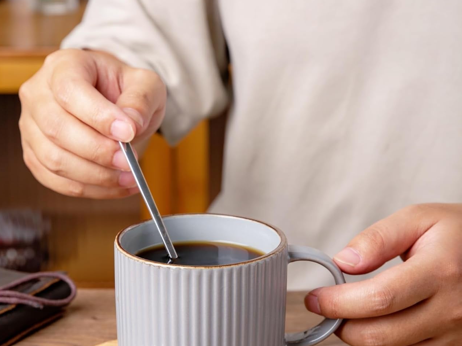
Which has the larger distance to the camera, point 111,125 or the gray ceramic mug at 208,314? point 111,125
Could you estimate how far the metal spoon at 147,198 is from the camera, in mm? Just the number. 584
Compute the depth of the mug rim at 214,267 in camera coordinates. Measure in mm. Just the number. 522
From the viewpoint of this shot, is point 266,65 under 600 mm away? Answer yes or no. no
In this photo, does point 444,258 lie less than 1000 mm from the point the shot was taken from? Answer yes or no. yes
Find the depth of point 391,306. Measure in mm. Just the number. 564
